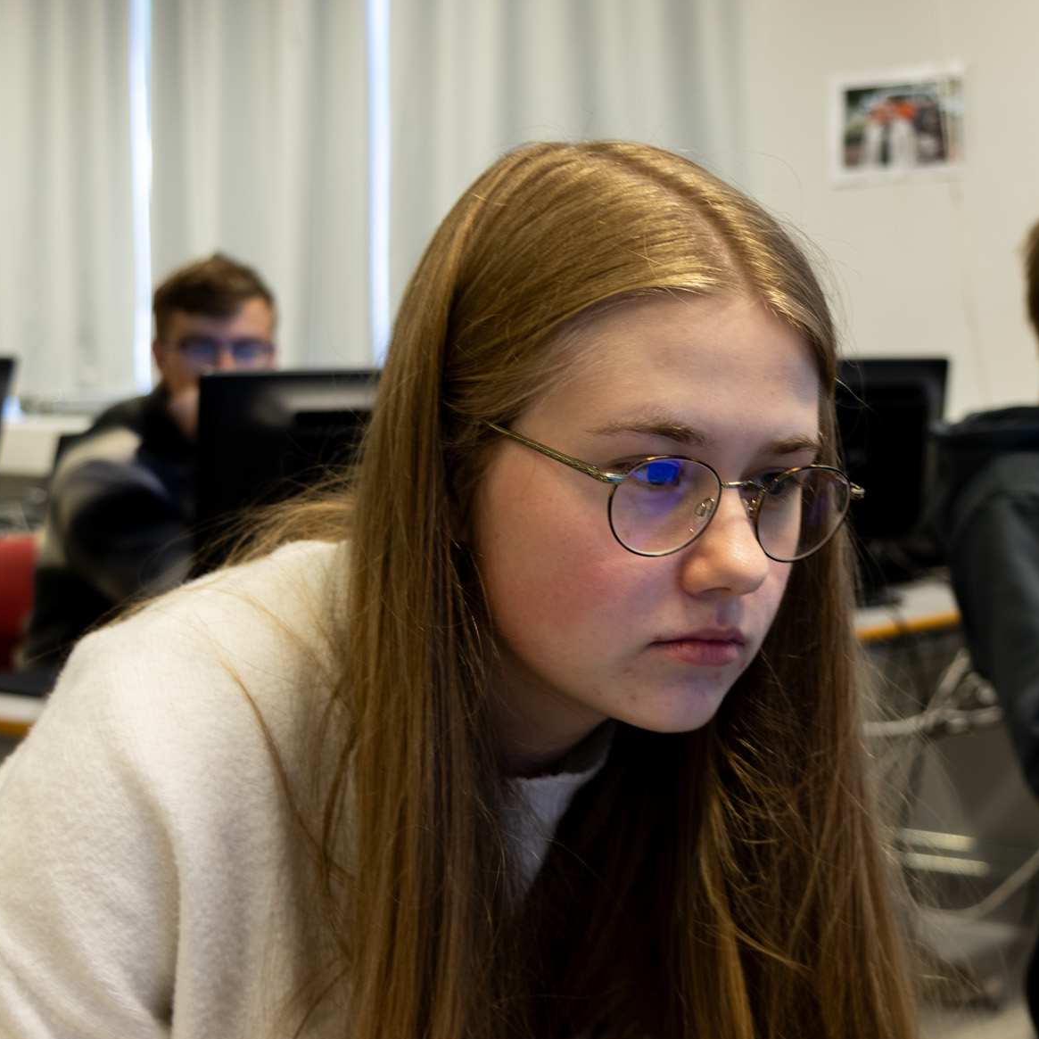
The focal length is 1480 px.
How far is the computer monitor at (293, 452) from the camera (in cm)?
195.2
